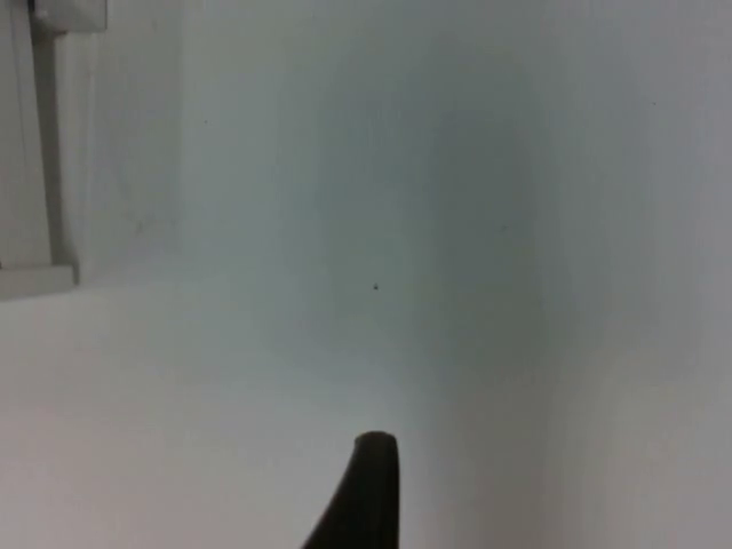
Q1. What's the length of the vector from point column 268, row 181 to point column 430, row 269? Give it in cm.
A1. 8.5 cm

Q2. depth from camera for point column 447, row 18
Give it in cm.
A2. 32.2 cm

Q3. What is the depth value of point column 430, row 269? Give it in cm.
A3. 31.7 cm

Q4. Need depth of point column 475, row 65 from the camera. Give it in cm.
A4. 32.0 cm

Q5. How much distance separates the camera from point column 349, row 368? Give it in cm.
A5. 31.7 cm

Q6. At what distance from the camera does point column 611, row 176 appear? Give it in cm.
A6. 31.5 cm

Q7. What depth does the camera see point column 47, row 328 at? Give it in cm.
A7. 32.5 cm

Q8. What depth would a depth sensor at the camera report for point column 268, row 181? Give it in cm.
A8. 32.3 cm

